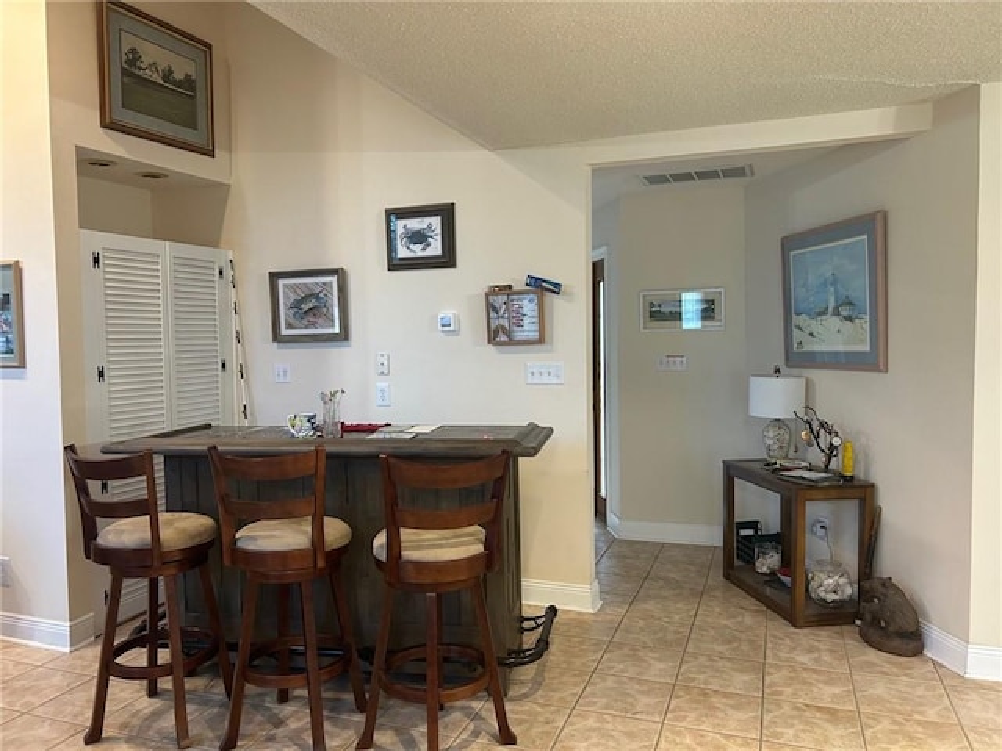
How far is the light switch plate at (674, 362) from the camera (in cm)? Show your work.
Opposite edges: (658, 362), (687, 362)
Physical size ≈ 19.9 cm
Size in pixels = 687 - 658 = 29 px
Focal length ≈ 680 px
Depth = focal length × physical size / size in pixels = 680 × 19.9 / 29 = 466.6 cm
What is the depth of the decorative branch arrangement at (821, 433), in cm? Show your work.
Opposite edges: (795, 412), (832, 464)
Physical size ≈ 34.6 cm
Size in pixels = √((832 - 795)² + (464 - 412)²) = 64 px
Depth = focal length × physical size / size in pixels = 680 × 34.6 / 64 = 367.6 cm
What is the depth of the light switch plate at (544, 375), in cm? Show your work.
Opposite edges: (525, 374), (563, 374)
Physical size ≈ 19.7 cm
Size in pixels = 563 - 525 = 38 px
Depth = focal length × physical size / size in pixels = 680 × 19.7 / 38 = 352.5 cm
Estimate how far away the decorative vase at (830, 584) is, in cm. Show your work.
Opposite edges: (807, 584), (853, 584)
Physical size ≈ 22.7 cm
Size in pixels = 853 - 807 = 46 px
Depth = focal length × physical size / size in pixels = 680 × 22.7 / 46 = 335.6 cm
